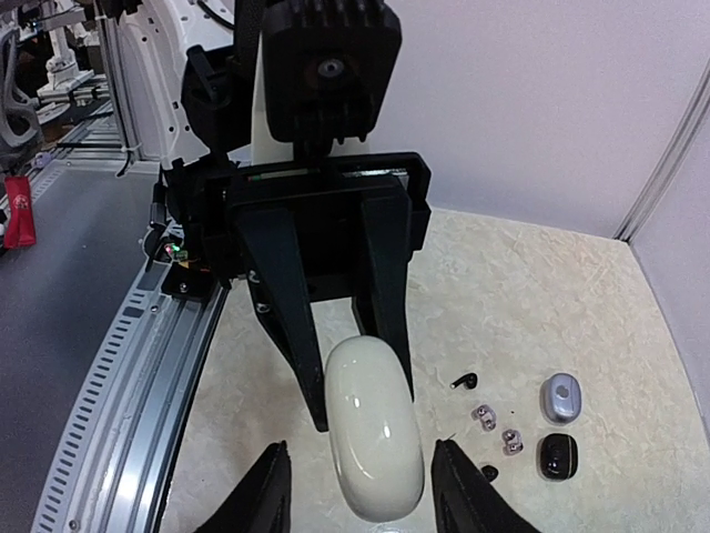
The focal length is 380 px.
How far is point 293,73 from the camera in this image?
92 millimetres

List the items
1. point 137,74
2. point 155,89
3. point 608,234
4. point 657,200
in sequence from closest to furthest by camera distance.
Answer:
1. point 155,89
2. point 137,74
3. point 657,200
4. point 608,234

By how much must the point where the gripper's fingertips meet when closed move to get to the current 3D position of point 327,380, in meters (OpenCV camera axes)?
(-0.009, -0.022, 0.005)

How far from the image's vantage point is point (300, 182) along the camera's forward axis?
145mm

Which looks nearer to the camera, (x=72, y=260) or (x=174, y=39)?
(x=174, y=39)

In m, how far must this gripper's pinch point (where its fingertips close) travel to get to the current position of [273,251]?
0.07

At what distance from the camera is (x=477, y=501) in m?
0.06

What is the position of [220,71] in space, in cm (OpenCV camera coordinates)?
(-9.6, -13.6, 23.1)

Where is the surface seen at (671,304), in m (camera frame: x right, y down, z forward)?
(0.565, 0.072, 0.513)

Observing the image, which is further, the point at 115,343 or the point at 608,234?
the point at 608,234

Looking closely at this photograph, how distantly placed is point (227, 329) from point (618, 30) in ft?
2.29

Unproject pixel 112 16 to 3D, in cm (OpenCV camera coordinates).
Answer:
(-26.7, -27.2, 29.1)

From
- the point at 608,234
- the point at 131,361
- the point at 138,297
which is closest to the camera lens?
the point at 131,361

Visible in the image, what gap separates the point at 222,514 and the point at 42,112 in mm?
1796

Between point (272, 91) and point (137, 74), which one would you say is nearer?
point (272, 91)

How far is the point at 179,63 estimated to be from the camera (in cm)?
24.2

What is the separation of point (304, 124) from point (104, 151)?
2.580 ft

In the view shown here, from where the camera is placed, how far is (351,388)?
91 mm

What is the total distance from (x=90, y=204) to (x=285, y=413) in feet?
1.66

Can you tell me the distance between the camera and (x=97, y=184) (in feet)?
1.93

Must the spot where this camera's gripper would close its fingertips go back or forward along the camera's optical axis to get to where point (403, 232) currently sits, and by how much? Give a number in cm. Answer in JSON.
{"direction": "forward", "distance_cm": 4.2}

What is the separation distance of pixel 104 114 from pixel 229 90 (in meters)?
0.86

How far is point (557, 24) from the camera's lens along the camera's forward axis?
0.42 meters

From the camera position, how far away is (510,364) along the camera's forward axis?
42.9 cm

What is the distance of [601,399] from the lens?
0.40 meters

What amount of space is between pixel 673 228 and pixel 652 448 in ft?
1.34

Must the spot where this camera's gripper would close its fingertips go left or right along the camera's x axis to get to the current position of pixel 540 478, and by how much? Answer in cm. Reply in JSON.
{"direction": "right", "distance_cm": 19.7}
